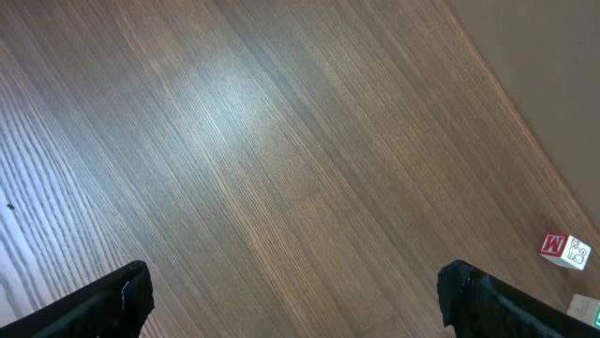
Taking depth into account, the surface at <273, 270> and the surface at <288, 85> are 0.216 meters apart.
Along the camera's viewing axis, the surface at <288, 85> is 0.369 meters out.
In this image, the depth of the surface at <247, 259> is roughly 0.335 meters.
